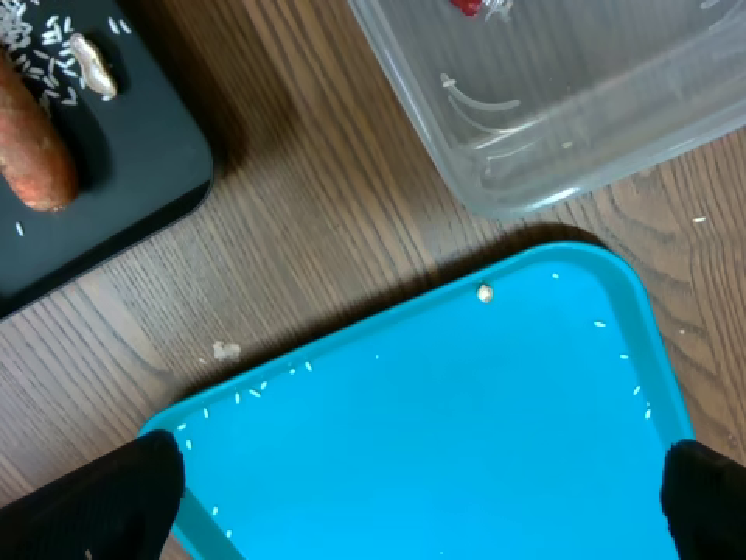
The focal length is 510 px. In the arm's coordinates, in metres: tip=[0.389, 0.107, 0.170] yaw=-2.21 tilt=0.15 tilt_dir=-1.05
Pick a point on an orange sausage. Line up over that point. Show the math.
Orange sausage: at (11, 115)
Spot straight below the gripper: (405, 239)
Error right in the image: about -0.167 m
Error up in the image: about 0.060 m
Image right, in the arm's axes = (cos(yaw), sin(yaw)) = (cos(-2.21), sin(-2.21)) = (-0.597, -0.803)
Image up, in the arm's axes = (-sin(yaw), cos(yaw)) = (0.803, -0.597)
Move = error right * image right + error up * image up = -0.167 * (-0.597, -0.803) + 0.060 * (0.803, -0.597) = (0.148, 0.098) m
Target = tip + move = (0.389, 0.107) + (0.148, 0.098) = (0.537, 0.205) m
Length of the move = sqrt(0.148^2 + 0.098^2) = 0.178 m
Already lined up (within 0.02 m)? 0.178 >= 0.02, so no
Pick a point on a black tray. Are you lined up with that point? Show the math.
Black tray: at (111, 203)
Spot straight below the gripper: (405, 239)
Error right in the image: about -0.145 m
Error up in the image: about 0.019 m
Image right, in the arm's axes = (cos(yaw), sin(yaw)) = (cos(-2.21), sin(-2.21)) = (-0.597, -0.803)
Image up, in the arm's axes = (-sin(yaw), cos(yaw)) = (0.803, -0.597)
Move = error right * image right + error up * image up = -0.145 * (-0.597, -0.803) + 0.019 * (0.803, -0.597) = (0.102, 0.105) m
Target = tip + move = (0.389, 0.107) + (0.102, 0.105) = (0.491, 0.212) m
Length of the move = sqrt(0.102^2 + 0.105^2) = 0.146 m
Lined up (within 0.02 m)? 0.146 >= 0.02, so no
